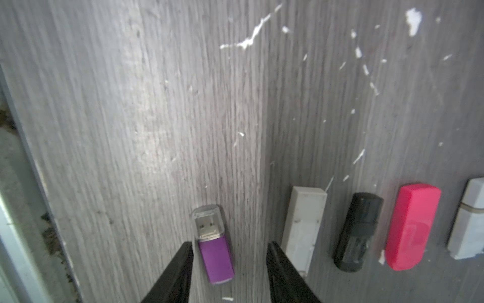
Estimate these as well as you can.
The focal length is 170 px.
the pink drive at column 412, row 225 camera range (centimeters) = 10
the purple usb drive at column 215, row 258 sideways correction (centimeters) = 1 left
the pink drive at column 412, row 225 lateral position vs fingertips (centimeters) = 11 right
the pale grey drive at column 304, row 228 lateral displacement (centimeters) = 4 right
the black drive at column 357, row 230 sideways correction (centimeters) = 7 right
